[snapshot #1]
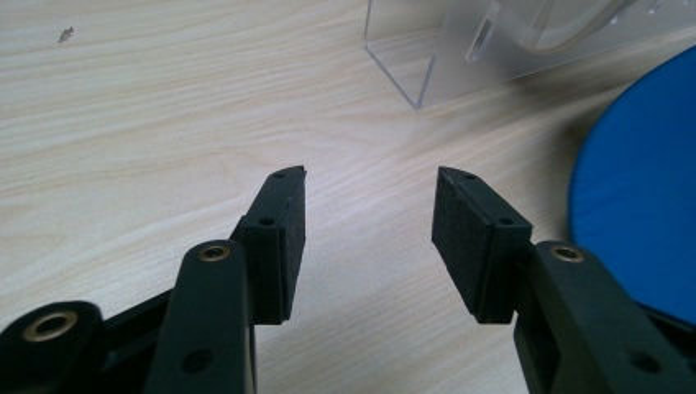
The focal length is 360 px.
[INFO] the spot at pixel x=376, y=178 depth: 179mm.
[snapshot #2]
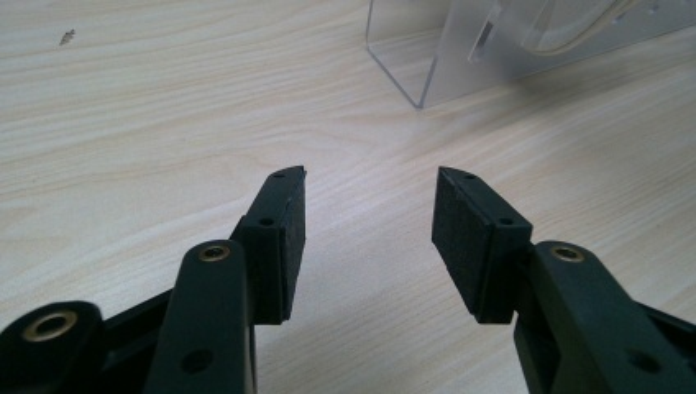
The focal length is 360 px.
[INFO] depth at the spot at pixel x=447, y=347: 138mm.
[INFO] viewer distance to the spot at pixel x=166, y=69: 209mm.
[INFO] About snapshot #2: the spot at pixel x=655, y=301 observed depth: 157mm.
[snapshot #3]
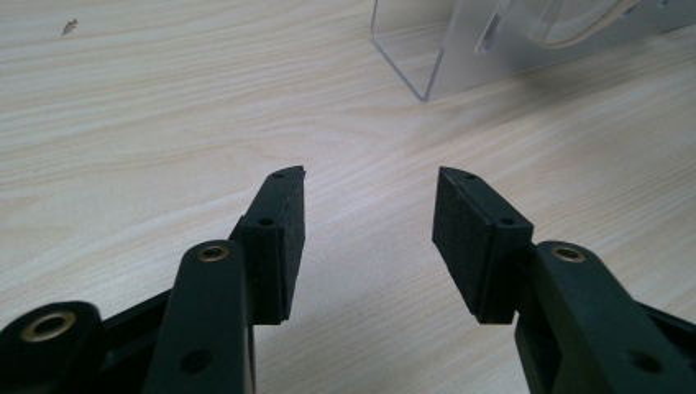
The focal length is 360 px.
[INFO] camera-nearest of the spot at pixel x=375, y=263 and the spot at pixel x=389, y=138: The spot at pixel x=375, y=263.
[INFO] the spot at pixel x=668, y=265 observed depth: 165mm.
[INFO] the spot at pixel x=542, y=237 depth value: 165mm.
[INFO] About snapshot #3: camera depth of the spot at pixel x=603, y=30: 232mm.
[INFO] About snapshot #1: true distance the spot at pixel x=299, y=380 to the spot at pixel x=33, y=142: 170mm.
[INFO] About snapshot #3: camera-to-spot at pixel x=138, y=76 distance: 198mm.
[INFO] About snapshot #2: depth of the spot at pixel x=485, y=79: 215mm.
